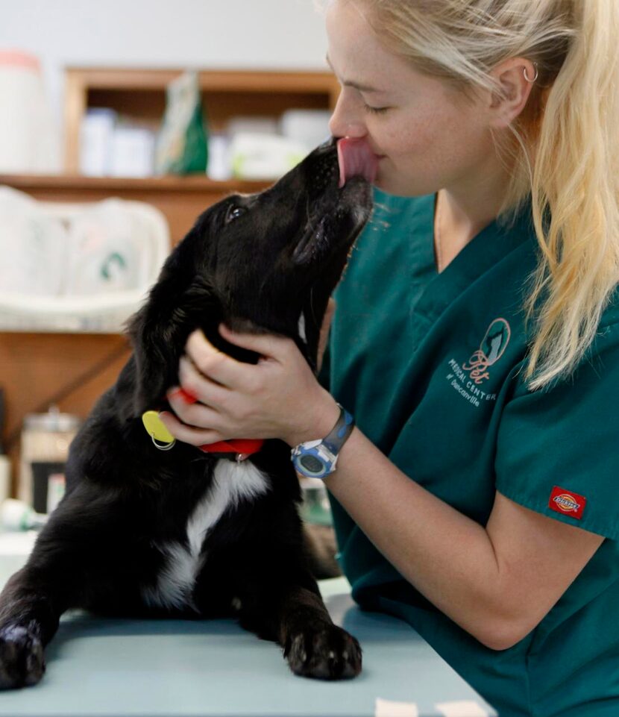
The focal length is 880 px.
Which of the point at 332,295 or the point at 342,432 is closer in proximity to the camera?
the point at 342,432

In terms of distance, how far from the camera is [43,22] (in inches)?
138

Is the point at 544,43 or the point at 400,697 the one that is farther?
the point at 544,43

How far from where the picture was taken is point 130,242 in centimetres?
260

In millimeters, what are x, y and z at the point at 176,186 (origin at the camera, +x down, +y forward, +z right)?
(-541, 2758, -419)

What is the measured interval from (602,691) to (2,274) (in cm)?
206

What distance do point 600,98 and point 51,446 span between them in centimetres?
179

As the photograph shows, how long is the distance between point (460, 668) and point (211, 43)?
9.77ft

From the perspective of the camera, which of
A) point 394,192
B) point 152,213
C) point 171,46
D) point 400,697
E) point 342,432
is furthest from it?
point 171,46

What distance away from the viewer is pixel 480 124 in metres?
1.08

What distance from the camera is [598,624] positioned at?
3.44 feet

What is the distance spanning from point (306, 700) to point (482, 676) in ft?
1.30

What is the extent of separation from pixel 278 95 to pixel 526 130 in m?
2.49

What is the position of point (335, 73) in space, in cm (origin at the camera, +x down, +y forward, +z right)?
(-36, 111, 3)

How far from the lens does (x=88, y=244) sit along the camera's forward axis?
265 centimetres

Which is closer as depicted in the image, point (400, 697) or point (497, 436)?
point (400, 697)

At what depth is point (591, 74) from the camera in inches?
40.1

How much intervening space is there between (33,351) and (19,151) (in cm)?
68

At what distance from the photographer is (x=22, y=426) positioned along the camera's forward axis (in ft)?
8.75

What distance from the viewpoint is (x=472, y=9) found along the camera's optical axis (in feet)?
3.29

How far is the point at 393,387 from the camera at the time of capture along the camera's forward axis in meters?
1.25

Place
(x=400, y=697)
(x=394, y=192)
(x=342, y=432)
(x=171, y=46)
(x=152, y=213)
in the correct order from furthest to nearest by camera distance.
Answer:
1. (x=171, y=46)
2. (x=152, y=213)
3. (x=394, y=192)
4. (x=342, y=432)
5. (x=400, y=697)

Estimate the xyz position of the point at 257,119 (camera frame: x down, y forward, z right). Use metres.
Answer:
(-0.94, 3.46, -0.21)
